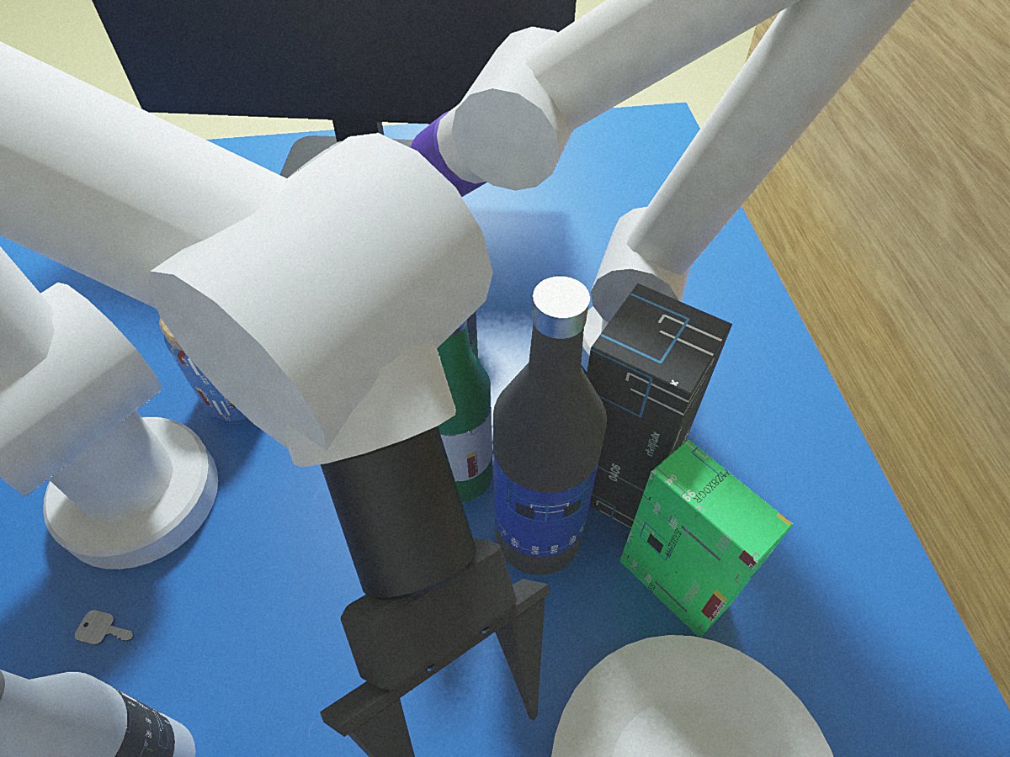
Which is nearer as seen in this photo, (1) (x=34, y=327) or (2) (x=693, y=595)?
(1) (x=34, y=327)

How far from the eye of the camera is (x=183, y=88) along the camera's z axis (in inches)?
31.81

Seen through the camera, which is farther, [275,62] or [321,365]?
[275,62]

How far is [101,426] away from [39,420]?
45mm

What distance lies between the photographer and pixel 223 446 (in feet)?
2.172

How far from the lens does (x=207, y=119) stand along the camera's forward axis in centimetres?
241.1

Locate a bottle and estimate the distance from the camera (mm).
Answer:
(547, 437), 427 mm

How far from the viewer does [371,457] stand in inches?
11.91

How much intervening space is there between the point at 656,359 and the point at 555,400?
8.6cm

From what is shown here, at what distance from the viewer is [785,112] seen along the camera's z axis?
45.2 centimetres

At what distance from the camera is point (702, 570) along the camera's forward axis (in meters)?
0.489

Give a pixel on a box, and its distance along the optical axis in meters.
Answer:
[699,537], 0.466 meters

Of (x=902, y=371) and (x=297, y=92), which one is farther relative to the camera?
(x=297, y=92)

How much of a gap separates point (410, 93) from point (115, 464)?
0.510 m

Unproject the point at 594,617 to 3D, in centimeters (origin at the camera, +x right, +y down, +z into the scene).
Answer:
(7.3, 19.6, 56.5)

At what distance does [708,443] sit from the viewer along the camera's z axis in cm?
66.5

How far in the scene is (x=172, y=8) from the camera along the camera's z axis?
734 mm

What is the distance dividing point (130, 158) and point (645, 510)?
388mm

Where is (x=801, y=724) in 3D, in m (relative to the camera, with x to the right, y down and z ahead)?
(0.215, 0.251, 0.501)
